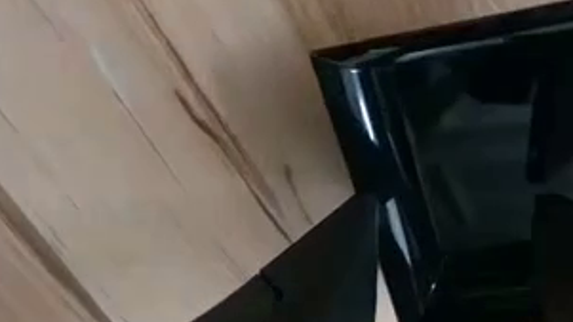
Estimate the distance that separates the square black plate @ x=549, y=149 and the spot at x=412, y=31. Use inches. Around 1.4 inches.
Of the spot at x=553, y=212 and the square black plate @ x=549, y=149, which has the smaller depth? The spot at x=553, y=212.
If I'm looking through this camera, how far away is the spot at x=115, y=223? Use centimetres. Around 12.2 centimetres.
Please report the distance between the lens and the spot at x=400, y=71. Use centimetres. Around 10.9 centimetres.
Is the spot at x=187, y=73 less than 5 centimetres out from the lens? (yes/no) No.
